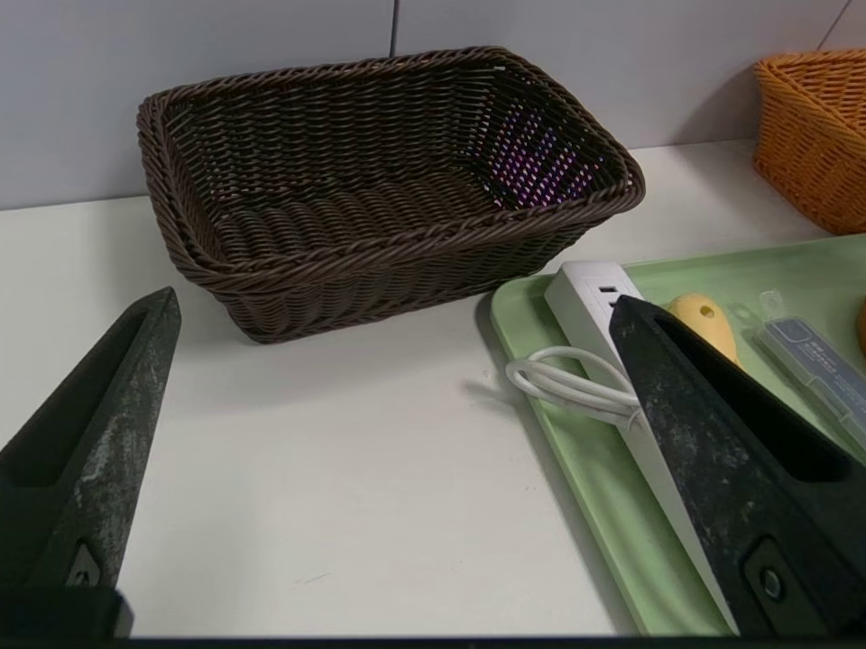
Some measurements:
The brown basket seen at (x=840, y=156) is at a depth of 45 centimetres.
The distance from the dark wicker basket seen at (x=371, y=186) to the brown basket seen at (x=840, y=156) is 37 centimetres.
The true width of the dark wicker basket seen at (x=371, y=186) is 19 centimetres.
